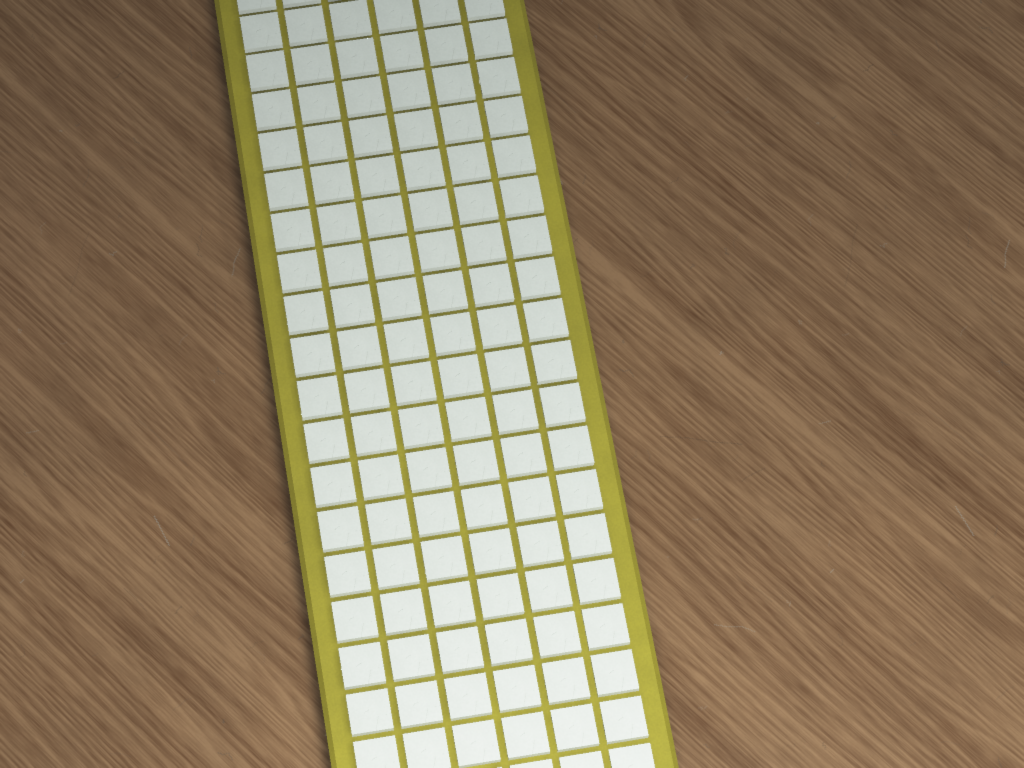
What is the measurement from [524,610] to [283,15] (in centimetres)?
28.6

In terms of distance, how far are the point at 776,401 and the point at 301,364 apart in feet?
0.632

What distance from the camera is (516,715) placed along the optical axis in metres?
1.148

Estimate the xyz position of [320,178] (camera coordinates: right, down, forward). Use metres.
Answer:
(-0.079, -0.085, 1.239)

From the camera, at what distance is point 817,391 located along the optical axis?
1.220 meters

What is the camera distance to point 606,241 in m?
1.247

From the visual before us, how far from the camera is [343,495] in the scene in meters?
1.181

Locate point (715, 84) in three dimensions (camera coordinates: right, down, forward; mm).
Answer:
(87, -127, 1279)

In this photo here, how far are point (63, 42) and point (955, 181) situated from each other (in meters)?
0.383

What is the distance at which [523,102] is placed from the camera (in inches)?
49.52

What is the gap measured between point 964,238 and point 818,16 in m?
0.121

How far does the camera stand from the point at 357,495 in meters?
1.185

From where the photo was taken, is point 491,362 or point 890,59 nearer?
point 491,362

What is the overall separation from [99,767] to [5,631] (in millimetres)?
68

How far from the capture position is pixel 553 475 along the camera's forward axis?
1.189m

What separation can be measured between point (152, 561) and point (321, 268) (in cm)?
13.9

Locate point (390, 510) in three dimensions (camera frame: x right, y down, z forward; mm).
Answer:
(-48, 50, 1179)

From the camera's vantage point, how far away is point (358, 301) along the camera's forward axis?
3.989 feet

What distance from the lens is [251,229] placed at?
123.3 cm
